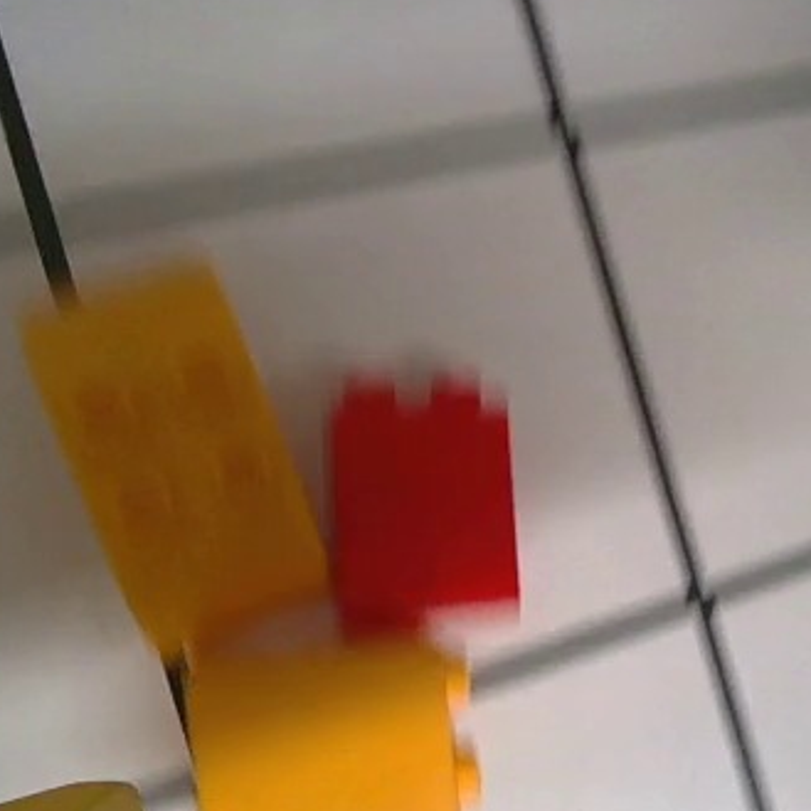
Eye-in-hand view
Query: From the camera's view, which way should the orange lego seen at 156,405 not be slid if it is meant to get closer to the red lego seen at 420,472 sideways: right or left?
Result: left
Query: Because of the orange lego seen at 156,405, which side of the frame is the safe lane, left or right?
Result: right
